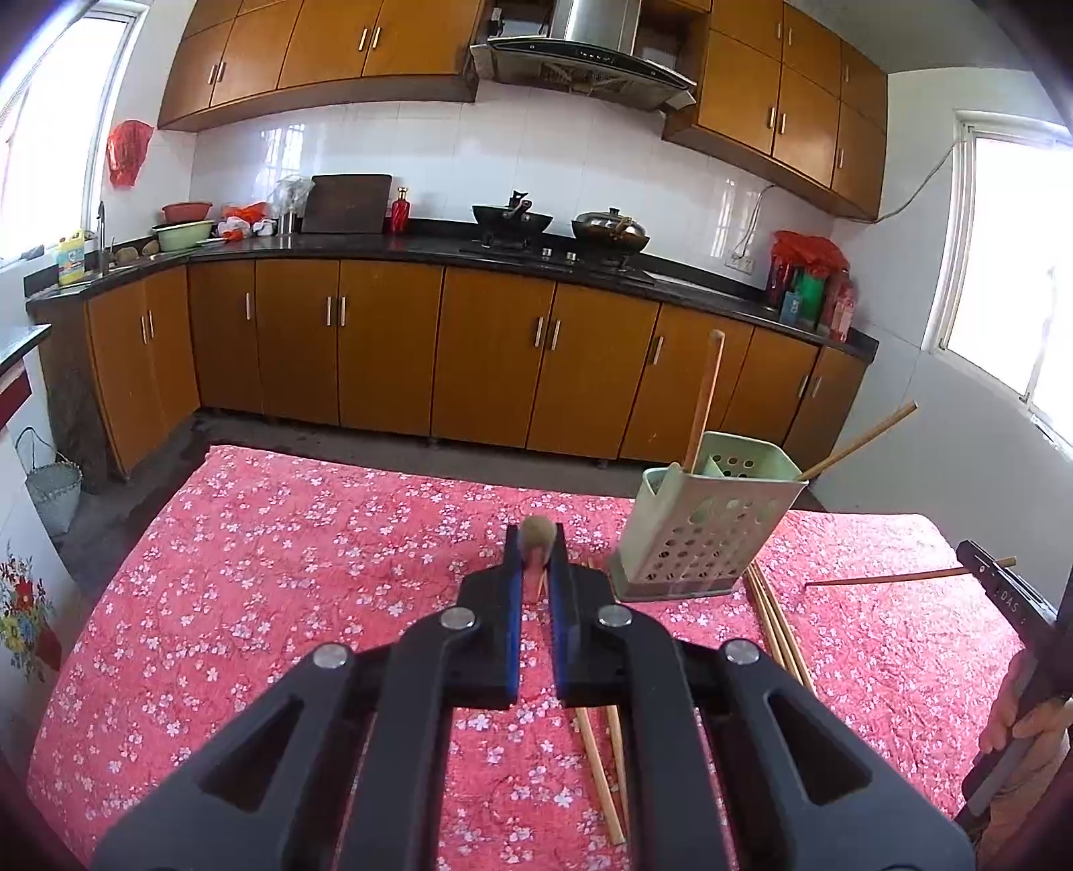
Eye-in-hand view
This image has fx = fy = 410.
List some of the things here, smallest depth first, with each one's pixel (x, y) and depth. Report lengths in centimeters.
metal pot with lid: [611, 230], 142.1 cm
red bottle: [846, 303], 146.9 cm
red plastic bag: [254, 213], 150.4 cm
dark cutting board: [341, 204], 156.4 cm
red plastic bag: [820, 257], 157.7 cm
red bottle: [400, 209], 160.5 cm

